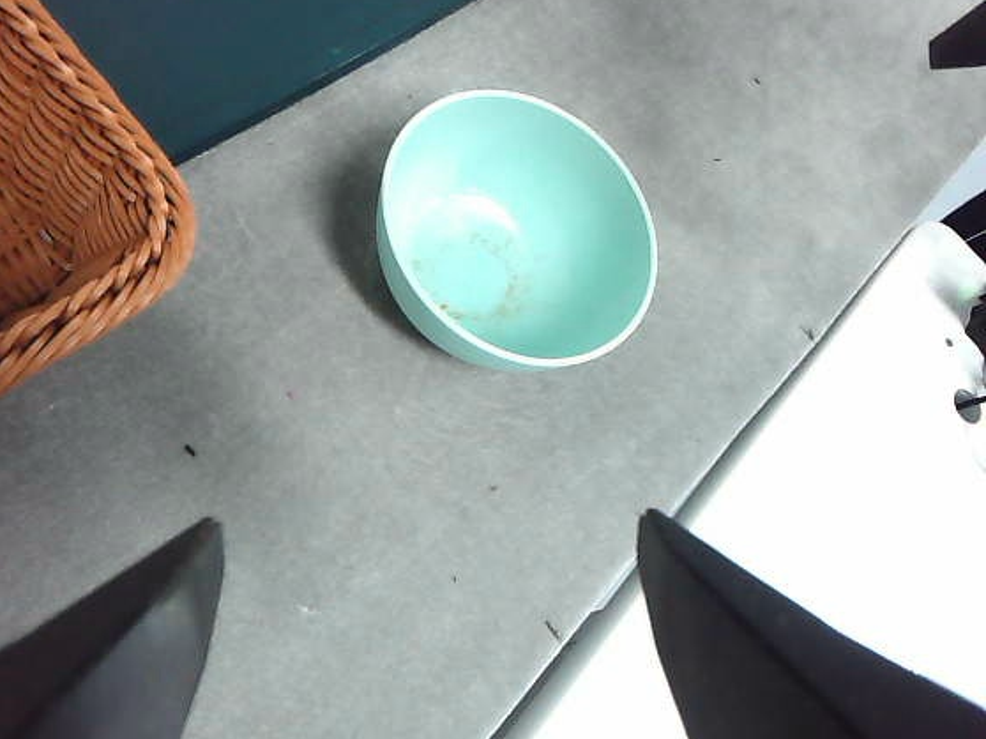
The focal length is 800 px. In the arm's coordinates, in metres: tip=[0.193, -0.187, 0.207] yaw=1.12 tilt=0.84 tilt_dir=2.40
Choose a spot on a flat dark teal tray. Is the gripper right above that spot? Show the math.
Flat dark teal tray: pixel (264, 9)
Where the gripper would land: (278, 640)
Error right in the picture ≈ -0.031 m
Error up in the picture ≈ 0.267 m
Picture right, in the arm's axes = (cos(yaw), sin(yaw)) = (cos(1.12), sin(1.12)) = (0.436, 0.900)
Picture up, in the arm's axes = (-sin(yaw), cos(yaw)) = (-0.900, 0.436)
Move = error right · picture right + error up · picture up = -0.031 · (0.436, 0.900) + 0.267 · (-0.900, 0.436) = (-0.254, 0.089) m
New position = tip + move = (0.193, -0.187) + (-0.254, 0.089) = (-0.061, -0.098) m
Length of the move = √((-0.254)² + 0.089²) = 0.269 m
Lined up (within 0.02 m)? 0.269 ≥ 0.02, so no
